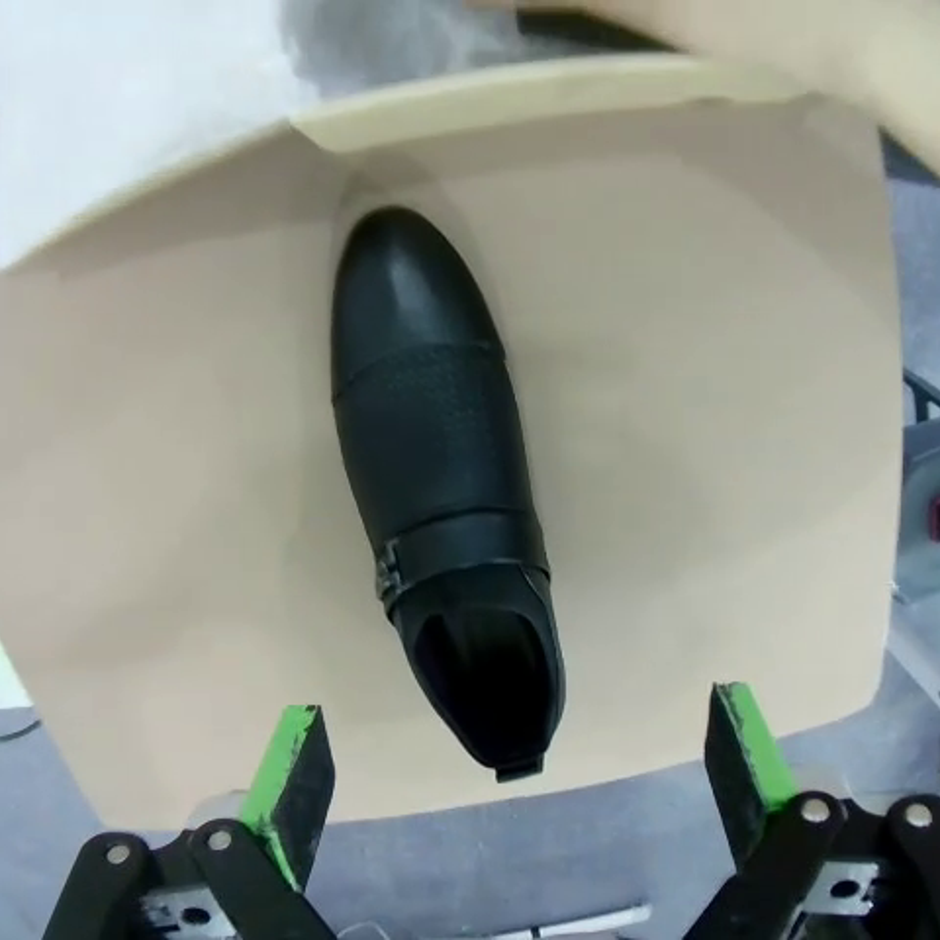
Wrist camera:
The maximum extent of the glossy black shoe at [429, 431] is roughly 10 inches.
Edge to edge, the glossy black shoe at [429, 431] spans 3 inches.
